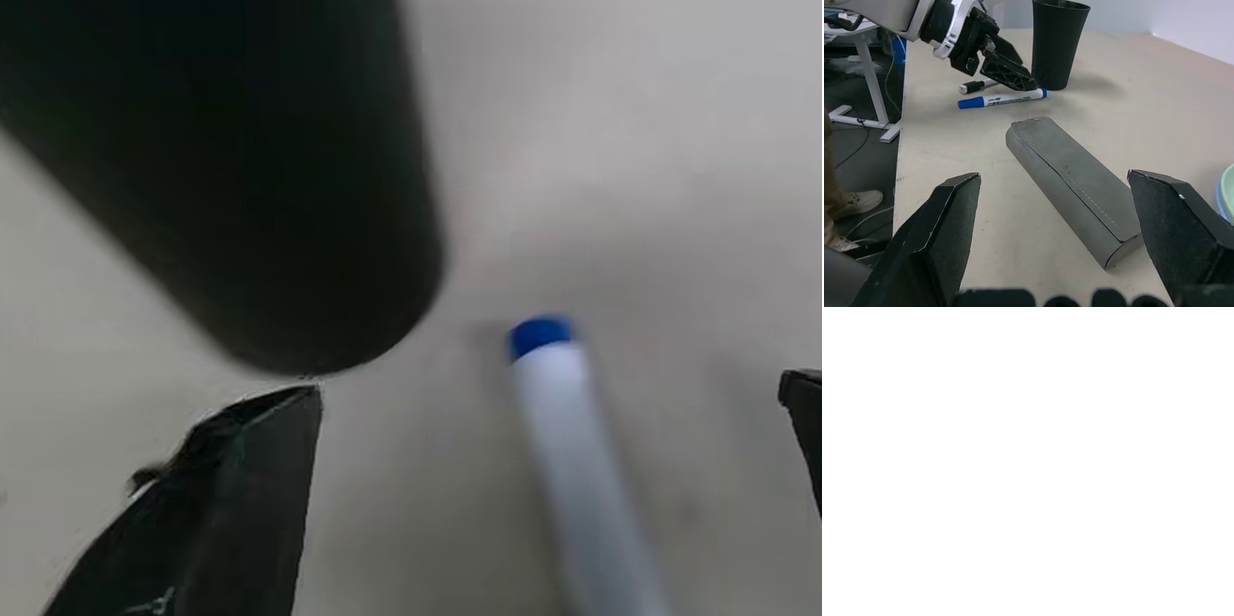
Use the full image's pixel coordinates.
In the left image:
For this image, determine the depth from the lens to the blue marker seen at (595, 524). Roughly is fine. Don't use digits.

thirteen centimetres

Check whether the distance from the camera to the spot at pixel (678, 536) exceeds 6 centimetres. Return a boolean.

true

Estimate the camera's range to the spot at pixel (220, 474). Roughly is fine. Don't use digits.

seven centimetres

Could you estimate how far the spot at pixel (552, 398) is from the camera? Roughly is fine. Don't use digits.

fourteen centimetres

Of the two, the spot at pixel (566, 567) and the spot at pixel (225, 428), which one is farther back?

the spot at pixel (566, 567)

